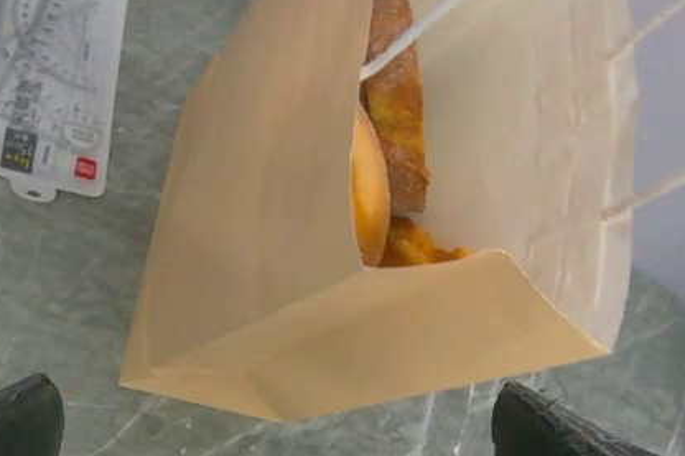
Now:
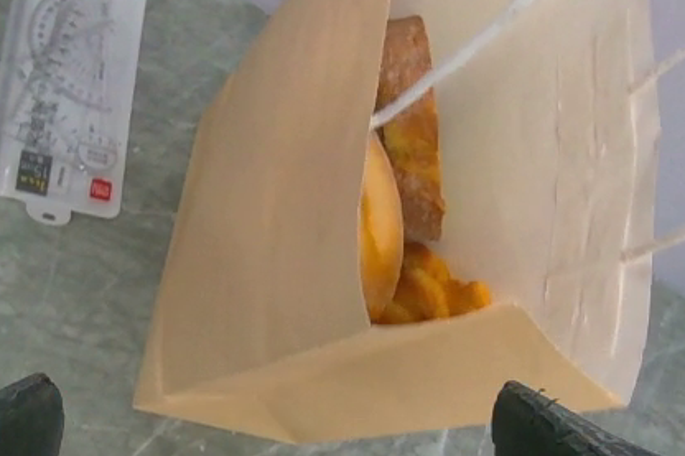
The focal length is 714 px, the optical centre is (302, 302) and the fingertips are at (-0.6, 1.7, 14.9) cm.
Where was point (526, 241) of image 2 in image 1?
[508, 208]
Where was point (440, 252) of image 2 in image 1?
[424, 224]
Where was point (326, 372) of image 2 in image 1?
[313, 339]
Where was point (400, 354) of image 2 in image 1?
[388, 314]
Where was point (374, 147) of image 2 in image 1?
[361, 115]
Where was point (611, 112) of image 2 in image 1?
[590, 80]
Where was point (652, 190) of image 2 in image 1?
[631, 150]
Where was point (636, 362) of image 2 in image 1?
[617, 318]
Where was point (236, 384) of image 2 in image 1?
[222, 355]
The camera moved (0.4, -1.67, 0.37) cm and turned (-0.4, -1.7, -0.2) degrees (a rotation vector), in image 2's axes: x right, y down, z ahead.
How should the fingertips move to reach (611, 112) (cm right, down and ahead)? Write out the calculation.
Match in image 1: (590, 80)
Lens distortion: small
Corrected for the turn = (590, 80) rotated by (0.4, 1.7, 0.2) degrees = (616, 73)
Disparity in y = 73 - 112 = -39 px
Pixels from centre = 73 - 302 = -229 px
Depth = (focal length × move down - pixels from centre × move ahead) / disparity = (714 × (-1.67) - (-229) × 0.37) / (-39) = (-1192.38 - (-84.73)) / (-39) = -1107.65 / (-39) = 28.4 cm
Right of the camera = (x - centre x) × depth / focal length = (611 - 302) × 28.4 / 714 = 12.3 cm
Down from the camera = (y - centre y) × depth / focal length = (112 - 302) × 28.4 / 714 = -7.6 cm
Offset = (right, down, depth) - fingertips = (12.3, -7.6, 28.4) - (-0.6, 1.7, 14.9) = (12.9, -9.3, 13.5) cm
If I closed now, would that point be between the fingertips? no
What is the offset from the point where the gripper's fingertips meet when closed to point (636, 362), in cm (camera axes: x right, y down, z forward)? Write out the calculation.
Match in image 1: (617, 318)
Lens distortion: small
Corrected for the turn = (617, 318) rotated by (0.4, 1.7, 0.2) degrees = (643, 314)
Disparity in y = 314 - 362 = -48 px
Pixels from centre = 314 - 302 = 12 px
Depth = (focal length × move down - pixels from centre × move ahead) / disparity = (714 × (-1.67) - 12 × 0.37) / (-48) = (-1192.38 - 4.44) / (-48) = -1196.82 / (-48) = 24.9 cm
Right of the camera = (x - centre x) × depth / focal length = (636 - 302) × 24.9 / 714 = 11.6 cm
Down from the camera = (y - centre y) × depth / focal length = (362 - 302) × 24.9 / 714 = 2.1 cm
Offset = (right, down, depth) - fingertips = (11.6, 2.1, 24.9) - (-0.6, 1.7, 14.9) = (12.2, 0.4, 10.0) cm
If I closed now, would that point be between the fingertips? no
